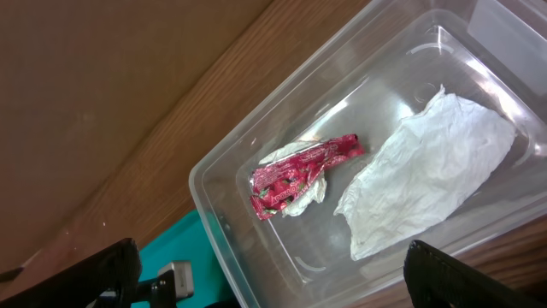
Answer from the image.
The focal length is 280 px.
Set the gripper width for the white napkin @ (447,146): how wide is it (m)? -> about 0.089 m
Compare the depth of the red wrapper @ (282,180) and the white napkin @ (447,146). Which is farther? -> the red wrapper
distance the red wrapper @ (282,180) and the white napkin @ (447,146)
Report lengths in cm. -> about 16.9 cm
